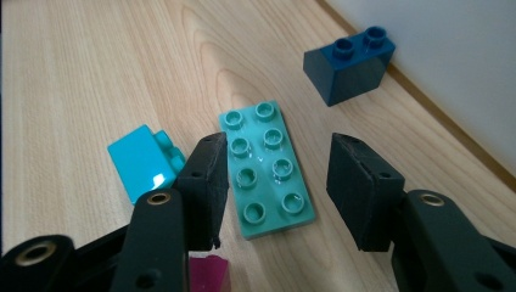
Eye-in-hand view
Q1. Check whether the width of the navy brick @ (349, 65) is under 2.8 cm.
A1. No.

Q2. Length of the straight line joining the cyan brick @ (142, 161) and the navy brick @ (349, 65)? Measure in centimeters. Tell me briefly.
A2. The Euclidean distance from the cyan brick @ (142, 161) to the navy brick @ (349, 65) measures 10.0 cm.

